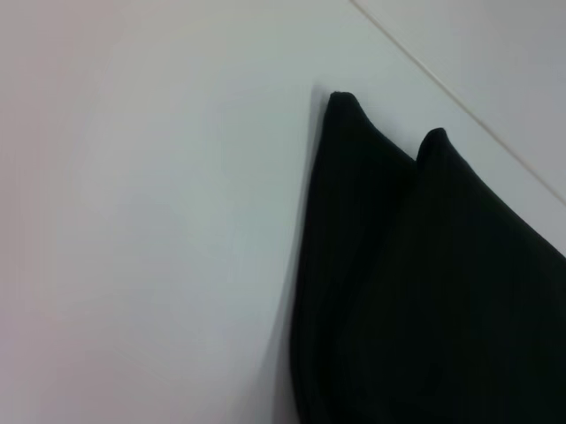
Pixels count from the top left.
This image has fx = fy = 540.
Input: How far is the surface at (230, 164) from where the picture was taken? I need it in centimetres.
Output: 22.1
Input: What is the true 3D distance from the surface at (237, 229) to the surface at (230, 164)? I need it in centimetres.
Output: 2.8
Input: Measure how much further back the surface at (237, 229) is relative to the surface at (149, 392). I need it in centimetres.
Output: 4.2
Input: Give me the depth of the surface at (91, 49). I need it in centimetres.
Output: 19.4
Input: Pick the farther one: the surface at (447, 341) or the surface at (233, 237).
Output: surface at (447, 341)
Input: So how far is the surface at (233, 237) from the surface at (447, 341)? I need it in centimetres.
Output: 12.7
